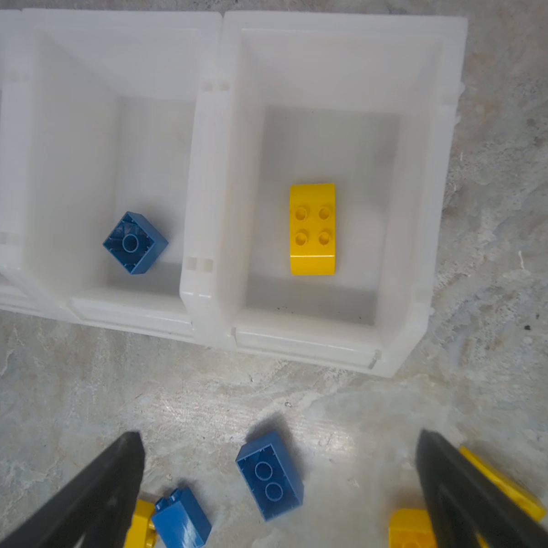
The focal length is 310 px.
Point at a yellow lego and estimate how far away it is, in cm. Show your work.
Position in the image: (313, 229)
Endpoints: (289, 229), (335, 229)
Span in the image = 335 - 289 = 46 px
Physical span ≈ 3.2 cm
Depth = focal length * physical span / span in the image = 310 * 3.2 / 46 = 21.6 cm
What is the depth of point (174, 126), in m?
0.244
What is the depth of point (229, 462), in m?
0.253
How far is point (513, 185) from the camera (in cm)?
21.3
